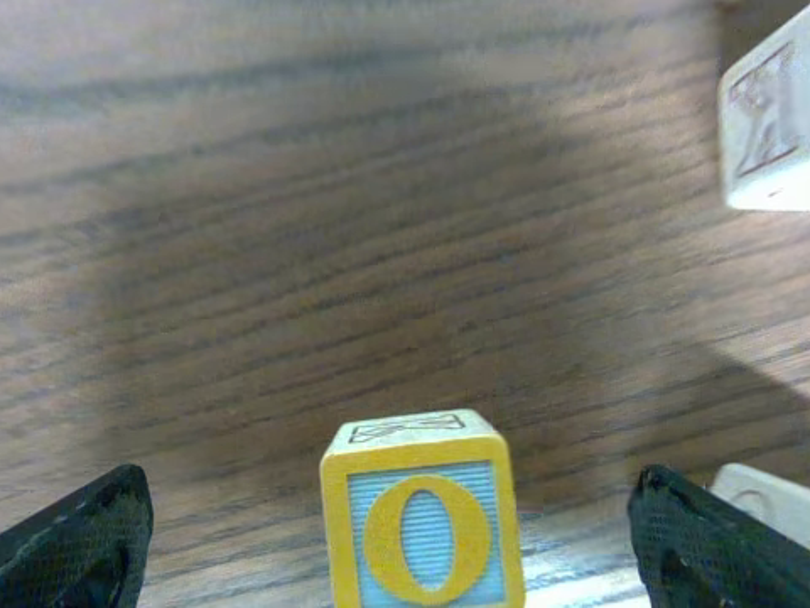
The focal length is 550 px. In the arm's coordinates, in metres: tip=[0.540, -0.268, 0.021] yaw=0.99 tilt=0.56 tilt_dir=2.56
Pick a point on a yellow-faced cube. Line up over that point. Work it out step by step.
Yellow-faced cube: at (417, 473)
Where the gripper would land: (380, 498)
Gap right in the image ≈ 0.006 m
Gap up in the image ≈ 0.007 m
Image right, in the arm's axes = (cos(yaw), sin(yaw)) = (cos(0.99), sin(0.99)) = (0.549, 0.836)
Image up, in the arm's axes = (-sin(yaw), cos(yaw)) = (-0.836, 0.549)
Move = gap right × image right + gap up × image up = 0.006 × (0.549, 0.836) + 0.007 × (-0.836, 0.549) = (-0.003, 0.009) m
New position = tip + move = (0.540, -0.268) + (-0.003, 0.009) = (0.537, -0.259) m
Length of the move = √((-0.003)² + 0.009²) = 0.009 m
Lined up to begin with (within 0.02 m)? 0.009 < 0.02, so yes
